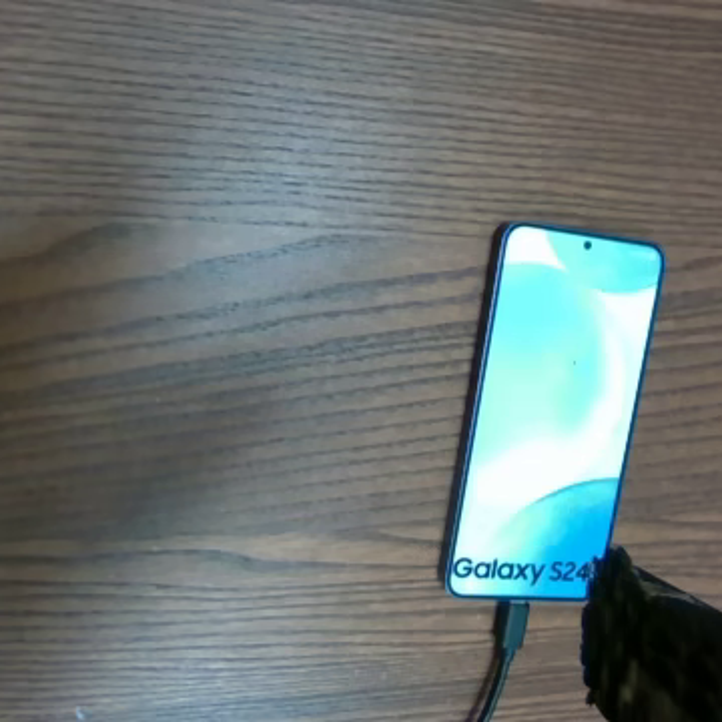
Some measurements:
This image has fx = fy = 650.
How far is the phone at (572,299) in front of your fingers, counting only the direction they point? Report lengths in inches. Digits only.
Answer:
7.1
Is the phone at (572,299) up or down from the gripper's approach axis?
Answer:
down
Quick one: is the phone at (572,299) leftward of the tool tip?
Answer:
No
